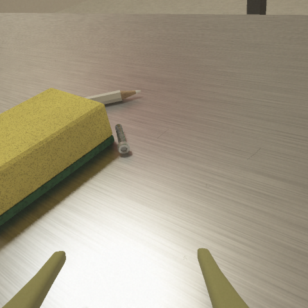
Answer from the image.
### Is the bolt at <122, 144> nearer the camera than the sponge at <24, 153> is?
No

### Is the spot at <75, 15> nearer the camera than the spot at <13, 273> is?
No

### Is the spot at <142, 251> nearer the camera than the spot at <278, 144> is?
Yes

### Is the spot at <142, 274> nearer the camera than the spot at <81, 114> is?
Yes

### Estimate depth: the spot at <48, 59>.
Roughly 0.447 m

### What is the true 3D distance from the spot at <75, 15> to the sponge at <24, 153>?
Roughly 0.567 m

